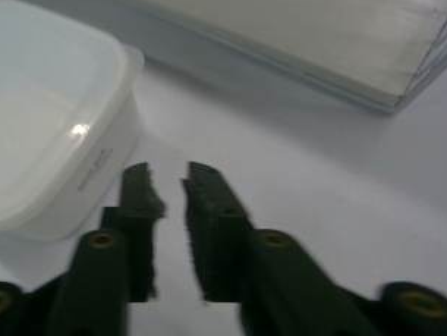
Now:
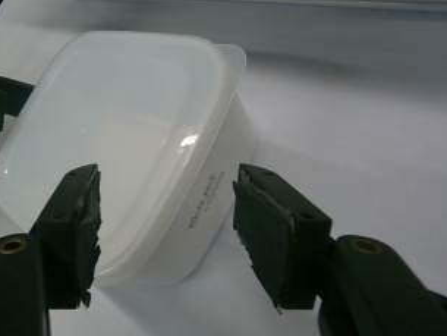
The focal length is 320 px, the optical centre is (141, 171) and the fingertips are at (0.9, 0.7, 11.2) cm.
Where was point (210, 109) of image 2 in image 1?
[109, 97]
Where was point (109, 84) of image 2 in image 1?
[18, 55]
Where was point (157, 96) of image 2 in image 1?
[64, 77]
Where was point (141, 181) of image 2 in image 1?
[38, 148]
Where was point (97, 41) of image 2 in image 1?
[11, 9]
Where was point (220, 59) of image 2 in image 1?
[124, 57]
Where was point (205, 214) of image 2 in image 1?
[93, 181]
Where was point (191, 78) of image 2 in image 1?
[97, 68]
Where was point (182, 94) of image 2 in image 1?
[87, 81]
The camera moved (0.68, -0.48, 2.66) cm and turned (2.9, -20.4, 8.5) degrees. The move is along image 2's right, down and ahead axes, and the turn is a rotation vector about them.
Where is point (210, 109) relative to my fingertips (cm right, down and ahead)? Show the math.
Same point in image 1: (109, 97)
Lens distortion: small
Corrected for the turn = (109, 97) rotated by (-2.9, 20.4, -8.5) degrees = (214, 110)
Disparity in x = 214 - 210 = 4 px, too small to triangulate
Depth: about 11.7 cm
Right of the camera = (x - centre x) * depth / focal length = (210 - 141) * 11.7 / 320 = 2.5 cm
Down from the camera = (y - centre y) * depth / focal length = (109 - 171) * 11.7 / 320 = -2.3 cm
Offset = (right, down, depth) - fingertips = (2.5, -2.3, 11.7) - (0.9, 0.7, 11.2) = (1.6, -3.0, 0.5) cm
Would closing now pinch that exact spot? no
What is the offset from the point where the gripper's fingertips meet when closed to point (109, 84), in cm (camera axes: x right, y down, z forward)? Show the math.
Same point in image 1: (18, 55)
Lens distortion: small
Corrected for the turn = (18, 55) rotated by (-2.9, 20.4, -8.5) degrees = (125, 90)
Disparity in x = 125 - 109 = 16 px
Pixels from centre = 125 - 141 = -16 px
Depth = (focal length * move right - pixels from centre * move ahead) / disparity = (320 * 0.68 - (-16) * 2.66) / 16 = (217.6 - (-42.56)) / 16 = 260.16 / 16 = 16.3 cm
Right of the camera = (x - centre x) * depth / focal length = (109 - 141) * 16.3 / 320 = -1.6 cm
Down from the camera = (y - centre y) * depth / focal length = (84 - 171) * 16.3 / 320 = -4.4 cm
Offset = (right, down, depth) - fingertips = (-1.6, -4.4, 16.3) - (0.9, 0.7, 11.2) = (-2.5, -5.1, 5.1) cm
Would closing now pinch that exact spot? no
